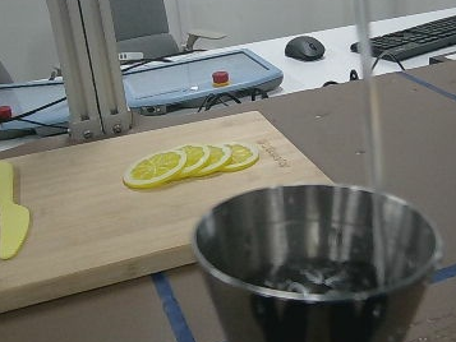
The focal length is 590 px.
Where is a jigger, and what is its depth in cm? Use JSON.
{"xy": [318, 269], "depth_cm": 13.7}
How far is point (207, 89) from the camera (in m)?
1.051
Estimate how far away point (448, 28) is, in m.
1.371
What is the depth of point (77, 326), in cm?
37.7
